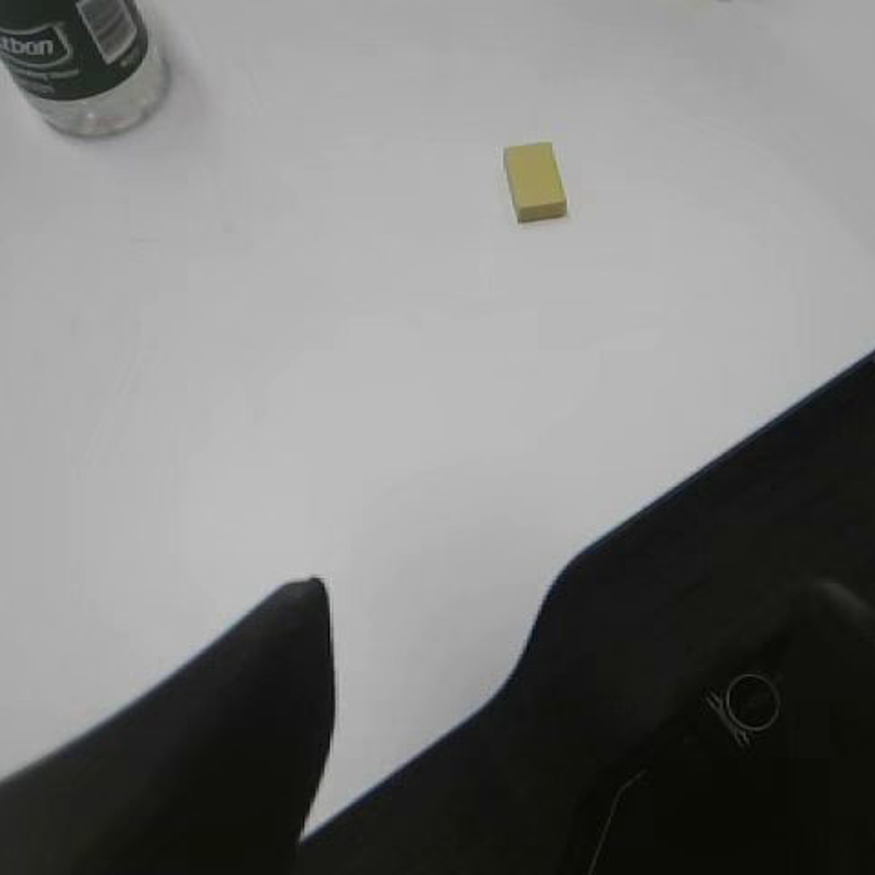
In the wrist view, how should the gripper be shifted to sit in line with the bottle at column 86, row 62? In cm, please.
18.2 cm to the left and 7.4 cm up should do it.

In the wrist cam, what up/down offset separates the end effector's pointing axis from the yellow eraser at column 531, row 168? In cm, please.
Offset is 3.3 cm up.

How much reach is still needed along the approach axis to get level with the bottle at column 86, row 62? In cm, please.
28.1 cm ahead.

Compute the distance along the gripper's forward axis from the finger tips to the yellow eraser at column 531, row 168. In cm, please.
About 29.1 cm, forward only.

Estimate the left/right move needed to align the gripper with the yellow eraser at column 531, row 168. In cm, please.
Should be 0.7 cm to the left.

